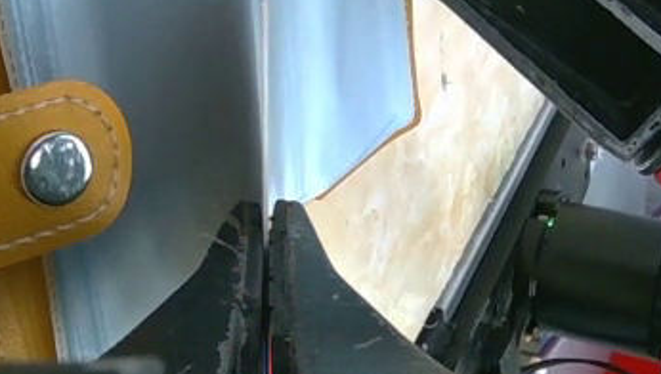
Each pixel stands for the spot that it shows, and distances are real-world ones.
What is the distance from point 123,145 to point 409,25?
136 millimetres

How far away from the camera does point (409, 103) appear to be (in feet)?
0.777

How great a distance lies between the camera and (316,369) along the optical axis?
0.080m

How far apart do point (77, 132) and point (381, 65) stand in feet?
0.382

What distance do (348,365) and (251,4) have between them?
97 millimetres

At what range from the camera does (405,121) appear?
23.7 centimetres

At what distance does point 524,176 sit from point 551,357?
8.4 cm

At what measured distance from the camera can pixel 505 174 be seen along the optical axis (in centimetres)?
37.6

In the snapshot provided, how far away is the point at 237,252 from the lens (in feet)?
0.382

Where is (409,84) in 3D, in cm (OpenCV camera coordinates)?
(2.2, -2.9, 23.3)

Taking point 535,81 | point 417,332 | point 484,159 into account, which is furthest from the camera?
point 484,159

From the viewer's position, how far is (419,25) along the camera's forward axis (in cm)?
26.4

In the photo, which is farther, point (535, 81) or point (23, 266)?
point (535, 81)

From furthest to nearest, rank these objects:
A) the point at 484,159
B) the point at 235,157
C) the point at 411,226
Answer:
the point at 484,159
the point at 411,226
the point at 235,157

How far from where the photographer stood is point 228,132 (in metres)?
0.161

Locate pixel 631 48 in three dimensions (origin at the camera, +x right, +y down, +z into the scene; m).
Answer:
(0.065, -0.030, 0.181)

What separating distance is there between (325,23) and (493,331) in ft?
0.687

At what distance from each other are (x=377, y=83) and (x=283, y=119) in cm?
4.4

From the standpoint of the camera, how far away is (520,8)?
0.186 m

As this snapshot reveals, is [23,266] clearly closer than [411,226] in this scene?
Yes

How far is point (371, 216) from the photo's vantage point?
0.854ft

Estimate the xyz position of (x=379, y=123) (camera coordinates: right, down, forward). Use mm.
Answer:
(12, -17, 220)
